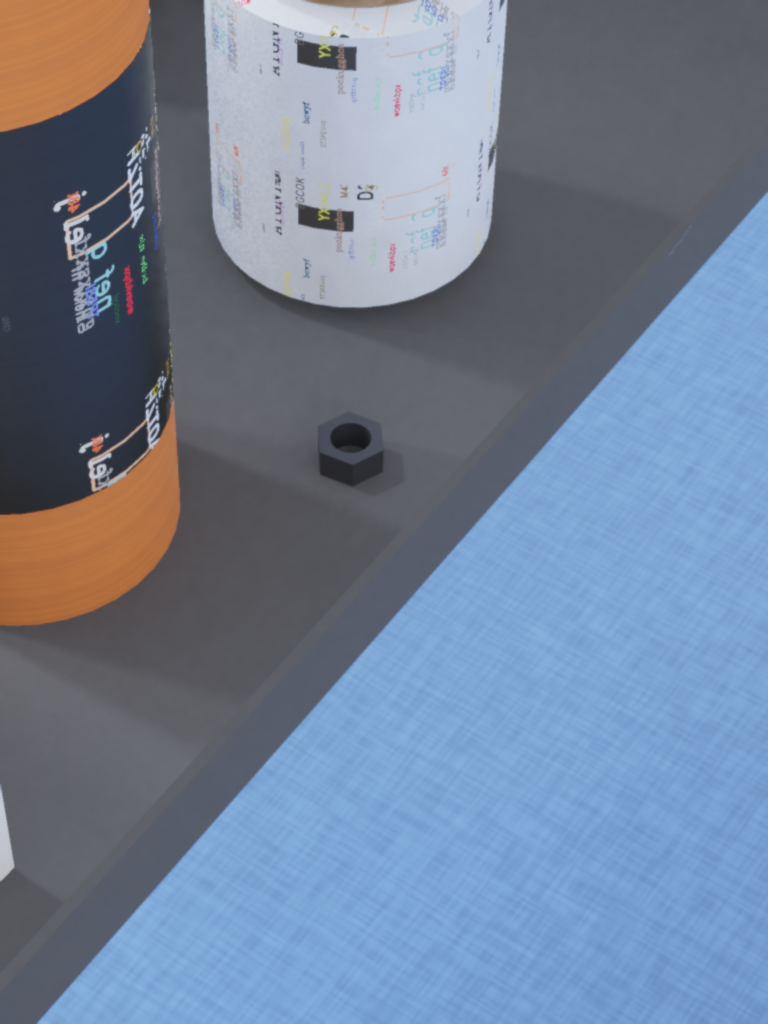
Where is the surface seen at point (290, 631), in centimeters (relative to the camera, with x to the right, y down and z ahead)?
(-2.2, 2.9, 57.4)

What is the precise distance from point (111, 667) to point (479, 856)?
0.787 m

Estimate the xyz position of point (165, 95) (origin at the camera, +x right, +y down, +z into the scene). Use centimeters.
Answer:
(-6.4, -12.3, 70.7)

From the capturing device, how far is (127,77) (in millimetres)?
478

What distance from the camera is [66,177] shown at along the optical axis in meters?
0.478

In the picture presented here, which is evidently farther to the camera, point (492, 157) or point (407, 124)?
point (492, 157)

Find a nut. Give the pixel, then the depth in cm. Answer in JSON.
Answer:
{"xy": [350, 435], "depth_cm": 61.2}

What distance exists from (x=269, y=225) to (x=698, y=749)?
810 mm

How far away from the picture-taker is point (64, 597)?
56.9 cm

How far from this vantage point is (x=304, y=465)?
24.01 inches

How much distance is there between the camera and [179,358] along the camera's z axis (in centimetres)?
63.4

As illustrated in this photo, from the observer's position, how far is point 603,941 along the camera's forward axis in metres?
1.294

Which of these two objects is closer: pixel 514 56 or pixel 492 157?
pixel 492 157

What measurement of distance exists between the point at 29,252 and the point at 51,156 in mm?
24

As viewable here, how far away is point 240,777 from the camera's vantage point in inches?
22.55

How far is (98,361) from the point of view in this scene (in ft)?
1.706

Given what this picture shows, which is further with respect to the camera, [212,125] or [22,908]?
[212,125]

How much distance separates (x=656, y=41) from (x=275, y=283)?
164 millimetres
